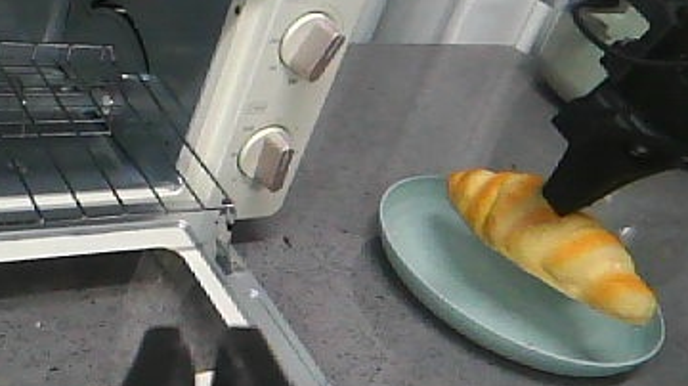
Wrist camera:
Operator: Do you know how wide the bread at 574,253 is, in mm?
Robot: 46mm, roughly.
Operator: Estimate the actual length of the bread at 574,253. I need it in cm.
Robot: 15.0cm or so.
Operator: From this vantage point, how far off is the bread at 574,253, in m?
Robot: I'd say 0.584m.
